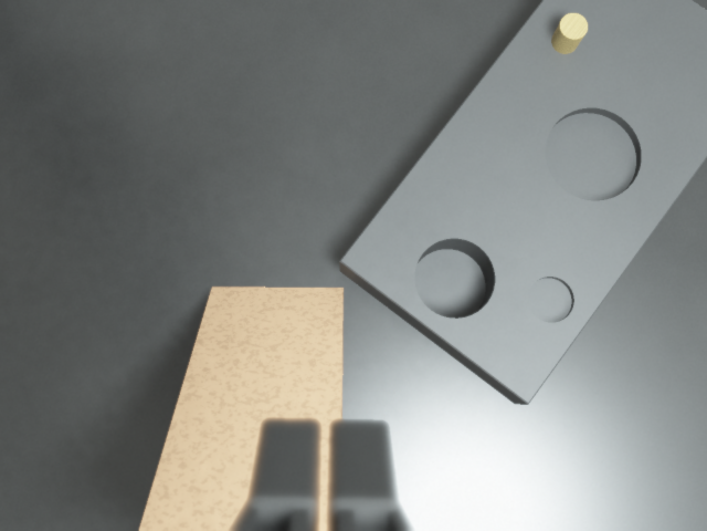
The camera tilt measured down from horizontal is 81°.
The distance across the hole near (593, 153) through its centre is 0.036 metres.
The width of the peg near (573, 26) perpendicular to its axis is 0.010 metres.
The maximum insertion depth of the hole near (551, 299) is 0.004 metres.
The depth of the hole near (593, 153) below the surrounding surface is 0.006 metres.
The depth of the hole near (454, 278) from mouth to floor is 0.022 metres.
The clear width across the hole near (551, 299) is 0.017 metres.
